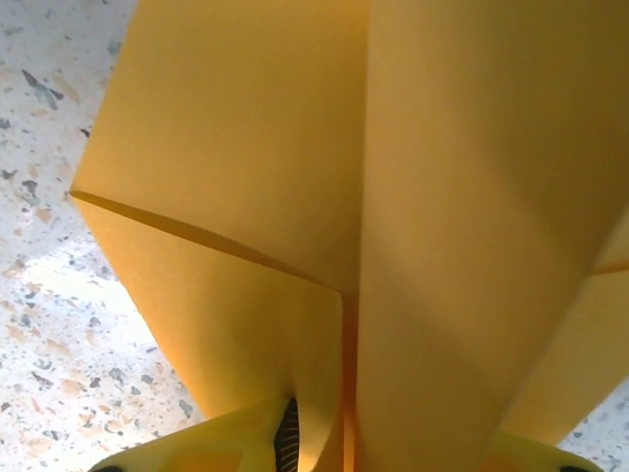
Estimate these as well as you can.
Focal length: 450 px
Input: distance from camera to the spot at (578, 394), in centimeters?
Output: ~8.8 centimeters
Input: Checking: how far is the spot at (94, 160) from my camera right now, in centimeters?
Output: ~7.5 centimeters
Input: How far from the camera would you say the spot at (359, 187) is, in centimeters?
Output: ~7.4 centimeters
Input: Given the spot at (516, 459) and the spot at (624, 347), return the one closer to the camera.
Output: the spot at (516, 459)
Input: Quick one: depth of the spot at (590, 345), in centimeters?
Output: ~8.3 centimeters
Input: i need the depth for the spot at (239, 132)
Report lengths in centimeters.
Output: ~7.2 centimeters
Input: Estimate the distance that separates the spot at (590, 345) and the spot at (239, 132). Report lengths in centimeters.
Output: ~7.5 centimeters
